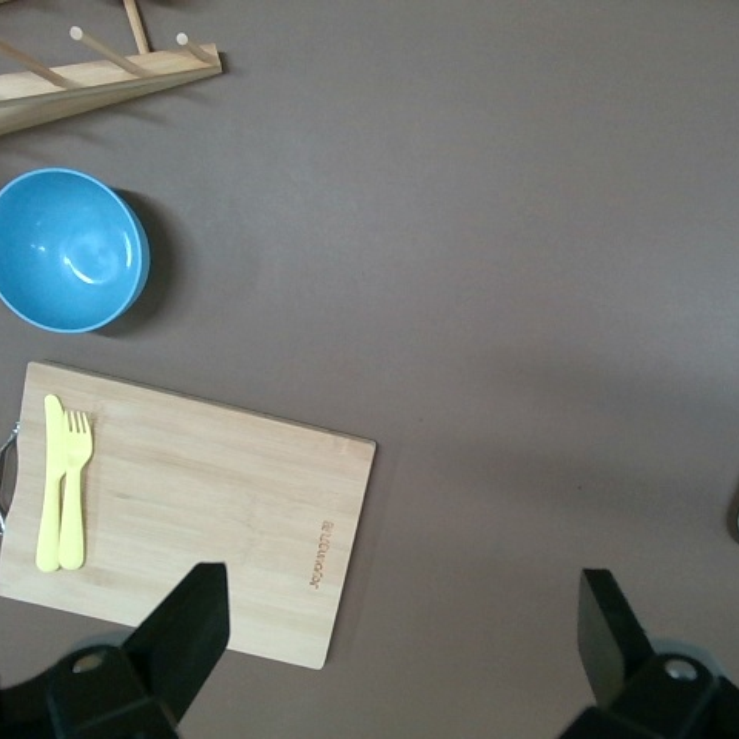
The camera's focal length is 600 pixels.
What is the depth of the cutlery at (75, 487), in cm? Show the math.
Physical size ≈ 15.2 cm
Edges: (72, 569), (79, 412)
Size in pixels = √((79 − 72)² + (569 − 412)²) = 157 px
Distance = focal length × physical size / size in pixels = 600 × 15.2 / 157 = 58.1 cm
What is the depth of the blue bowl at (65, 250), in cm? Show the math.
Physical size ≈ 13.0 cm
Edges: (7, 306), (117, 196)
Size in pixels = √((117 − 7)² + (306 − 196)²) = 156 px
Distance = focal length × physical size / size in pixels = 600 × 13.0 / 156 = 50.0 cm
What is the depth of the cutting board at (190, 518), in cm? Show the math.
Physical size ≈ 32.1 cm
Edges: (15, 477), (348, 555)
Size in pixels = √((348 − 15)² + (555 − 477)²) = 342 px
Distance = focal length × physical size / size in pixels = 600 × 32.1 / 342 = 56.3 cm
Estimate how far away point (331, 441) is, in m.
0.551
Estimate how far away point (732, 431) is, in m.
0.567
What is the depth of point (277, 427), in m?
0.549
